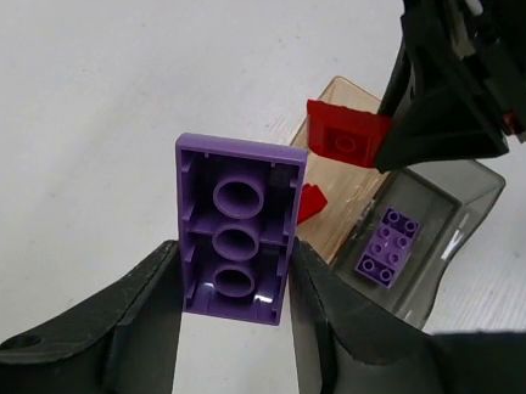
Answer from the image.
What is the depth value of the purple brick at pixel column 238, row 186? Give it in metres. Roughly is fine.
0.13 metres
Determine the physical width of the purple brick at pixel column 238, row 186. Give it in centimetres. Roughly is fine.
3 centimetres
